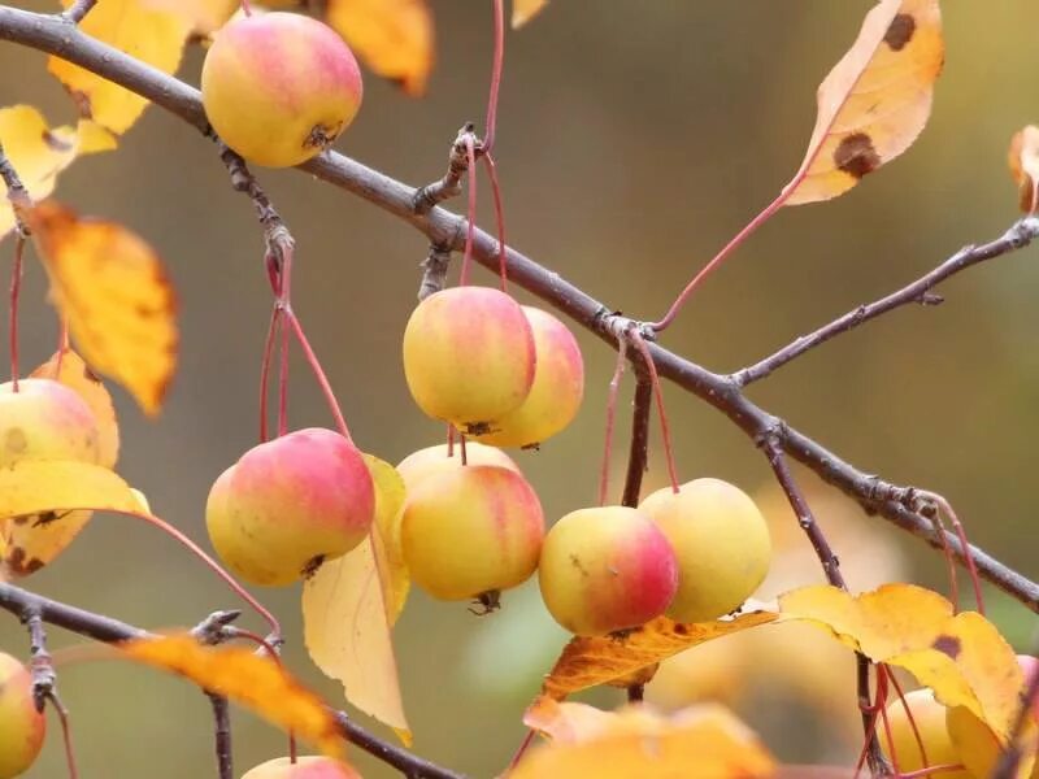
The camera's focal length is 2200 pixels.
### Quick one: the surface at x=414, y=39 nearer the lens than the leaf with brown spot at x=920, y=644?
No.

### Give me the range from the camera to the apple stem at x=611, y=420. Roughly is fine.
16 inches.

### how far apart the apple stem at x=611, y=420 and the leaf with brown spot at x=920, y=644
Roughly is fine.
3 inches.

### The fallen leaf on branch at x=363, y=613 is how far from the camera? Roughly is fine.
15 inches.

### What's the depth of the surface at x=935, y=623 in this frame? Roughly is fine.
14 inches.

### Along the viewing direction, how far away is the surface at x=159, y=318? Roughly is fine.
14 inches.

### How far is the fallen leaf on branch at x=363, y=613 from the surface at x=414, y=39? Roughly is fine.
5 inches.

### Distance between the surface at x=159, y=318 and the surface at x=935, y=623 please
Roughly is fine.
5 inches.

